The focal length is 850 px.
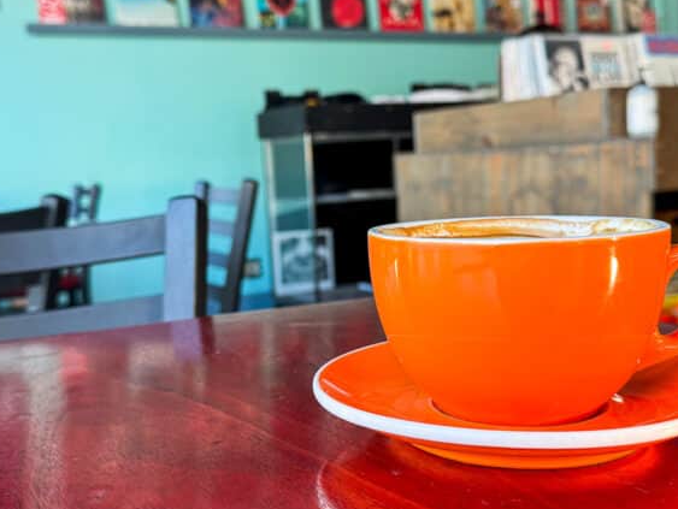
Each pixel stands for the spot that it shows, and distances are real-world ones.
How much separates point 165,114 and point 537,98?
8.12ft

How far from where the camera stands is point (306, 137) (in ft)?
12.4

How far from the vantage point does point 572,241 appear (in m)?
0.33

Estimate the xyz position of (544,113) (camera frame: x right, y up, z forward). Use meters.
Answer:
(0.52, 0.36, 2.17)

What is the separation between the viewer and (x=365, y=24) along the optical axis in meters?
4.57

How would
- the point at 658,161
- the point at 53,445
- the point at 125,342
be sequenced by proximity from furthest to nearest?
1. the point at 658,161
2. the point at 125,342
3. the point at 53,445

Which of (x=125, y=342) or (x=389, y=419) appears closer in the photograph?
(x=389, y=419)

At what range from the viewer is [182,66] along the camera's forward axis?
422cm

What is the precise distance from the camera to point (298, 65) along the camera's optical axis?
4460 millimetres

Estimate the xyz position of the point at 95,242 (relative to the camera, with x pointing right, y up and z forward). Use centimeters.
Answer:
(-28, 1, 98)

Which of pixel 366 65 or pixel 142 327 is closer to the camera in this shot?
pixel 142 327

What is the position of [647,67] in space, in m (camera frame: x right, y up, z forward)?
(0.93, 0.56, 2.56)

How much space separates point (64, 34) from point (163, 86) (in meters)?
0.52

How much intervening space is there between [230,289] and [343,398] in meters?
1.28

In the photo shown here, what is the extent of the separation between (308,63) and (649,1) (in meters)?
2.37

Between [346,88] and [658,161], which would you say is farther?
[346,88]

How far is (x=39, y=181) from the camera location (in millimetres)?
3991

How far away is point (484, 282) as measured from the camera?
344 mm

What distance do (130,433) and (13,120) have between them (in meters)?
3.81

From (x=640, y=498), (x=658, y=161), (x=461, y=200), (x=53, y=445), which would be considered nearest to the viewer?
(x=640, y=498)

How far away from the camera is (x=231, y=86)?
14.2 feet

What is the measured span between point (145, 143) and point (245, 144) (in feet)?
1.71

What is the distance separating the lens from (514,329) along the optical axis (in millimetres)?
346
